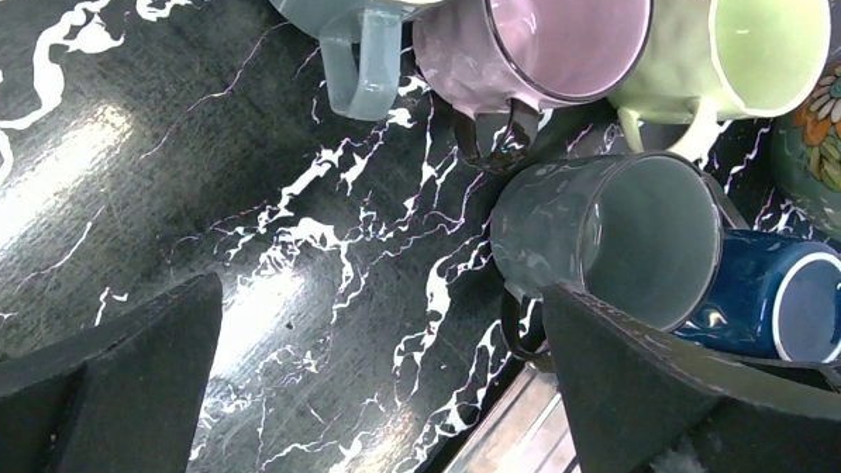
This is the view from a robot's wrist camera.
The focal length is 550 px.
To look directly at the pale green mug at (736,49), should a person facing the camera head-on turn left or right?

left

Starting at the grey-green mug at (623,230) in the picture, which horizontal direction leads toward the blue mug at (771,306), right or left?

right

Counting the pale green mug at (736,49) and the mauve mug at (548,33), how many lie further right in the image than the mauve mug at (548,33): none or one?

one

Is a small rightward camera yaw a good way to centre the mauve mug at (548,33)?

yes

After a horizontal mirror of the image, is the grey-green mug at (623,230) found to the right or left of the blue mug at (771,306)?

right

